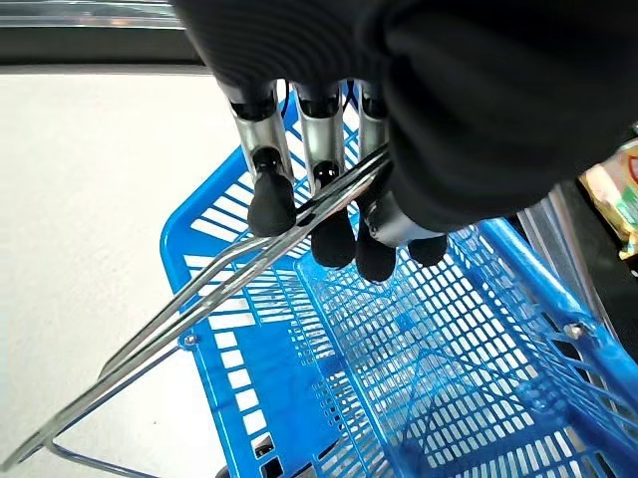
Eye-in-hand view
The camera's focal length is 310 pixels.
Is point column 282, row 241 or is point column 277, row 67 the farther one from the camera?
point column 282, row 241
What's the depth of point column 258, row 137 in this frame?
about 11.0 centimetres
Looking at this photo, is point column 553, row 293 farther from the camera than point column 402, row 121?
yes
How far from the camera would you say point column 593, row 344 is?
about 15.3 centimetres
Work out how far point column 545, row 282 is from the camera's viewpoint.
about 16.8 centimetres
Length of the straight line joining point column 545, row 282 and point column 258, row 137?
about 16.2 centimetres
